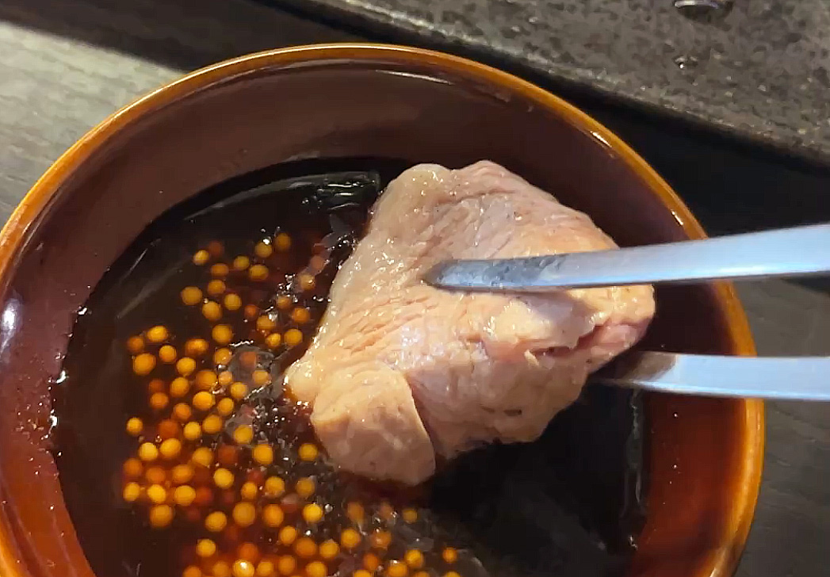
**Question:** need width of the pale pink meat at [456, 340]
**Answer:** About 3 cm, judging by the image.

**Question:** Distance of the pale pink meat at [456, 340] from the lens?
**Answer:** 15 cm or so.

